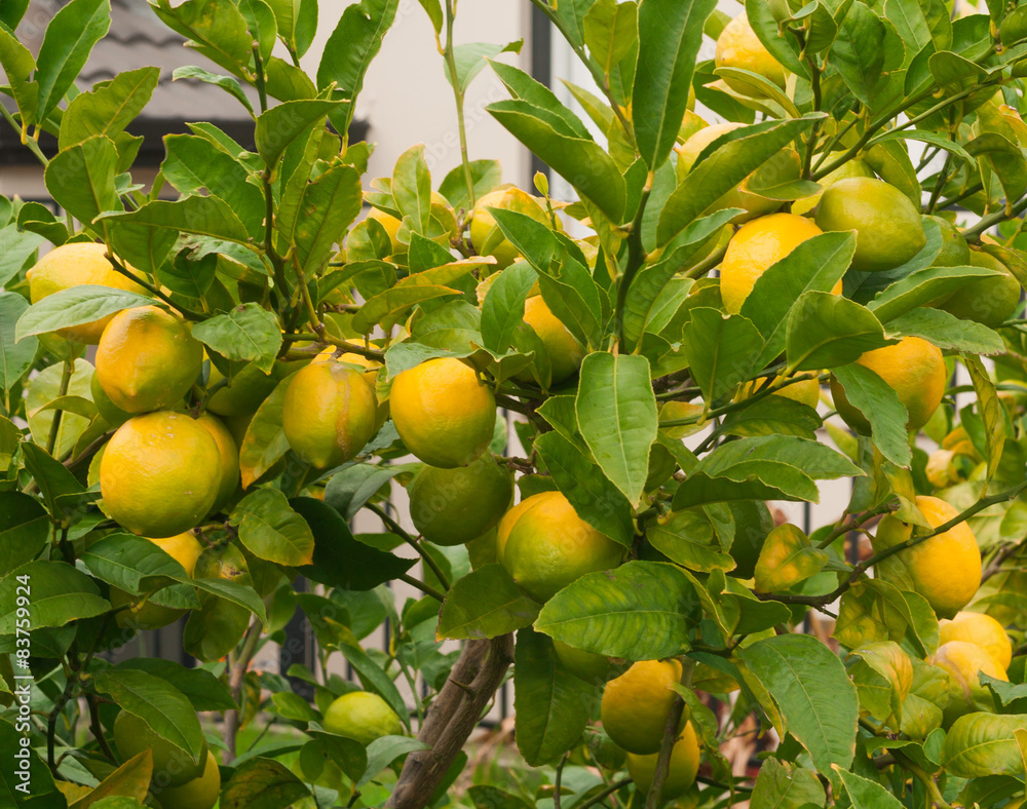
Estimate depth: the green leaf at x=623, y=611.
71.6 centimetres.
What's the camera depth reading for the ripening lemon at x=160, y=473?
76.4 centimetres.
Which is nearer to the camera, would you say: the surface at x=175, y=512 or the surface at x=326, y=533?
The surface at x=175, y=512.
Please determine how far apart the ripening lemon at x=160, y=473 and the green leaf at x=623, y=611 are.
26.2 centimetres.
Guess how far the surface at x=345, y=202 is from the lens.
76.7 centimetres.
